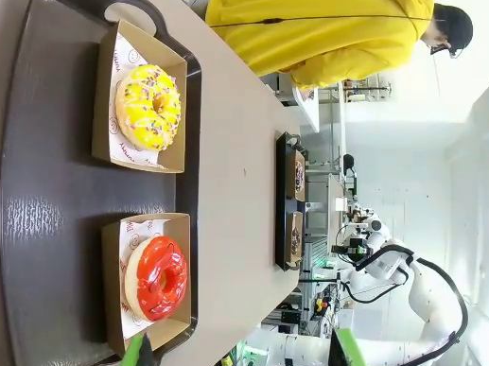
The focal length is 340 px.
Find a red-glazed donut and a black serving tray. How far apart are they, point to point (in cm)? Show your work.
Red-glazed donut: at (157, 270), depth ≈ 35.2 cm
Black serving tray: at (61, 194), depth ≈ 27.1 cm
Difference in the image plane ≈ 10.1 cm
Depth difference = 35.2 - 27.1 = 8.1 cm
Straight-line distance = √(difference in the image plane² + depth difference²) = √(10.1² + 8.1²) = 12.9 cm
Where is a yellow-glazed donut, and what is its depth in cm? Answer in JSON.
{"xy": [147, 101], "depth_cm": 31.5}
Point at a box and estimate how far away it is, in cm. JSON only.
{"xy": [111, 47], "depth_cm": 27.3}
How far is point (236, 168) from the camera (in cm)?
65.1
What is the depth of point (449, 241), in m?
4.09
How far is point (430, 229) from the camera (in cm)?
417.8
